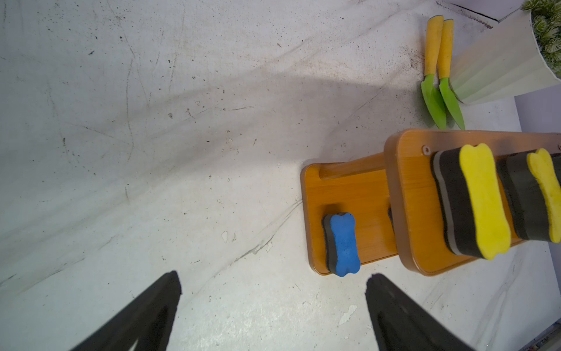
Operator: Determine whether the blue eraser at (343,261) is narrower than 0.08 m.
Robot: Yes
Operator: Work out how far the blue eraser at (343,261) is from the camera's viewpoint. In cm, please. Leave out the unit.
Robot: 24.0
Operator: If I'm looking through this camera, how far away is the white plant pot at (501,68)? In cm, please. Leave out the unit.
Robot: 34.1
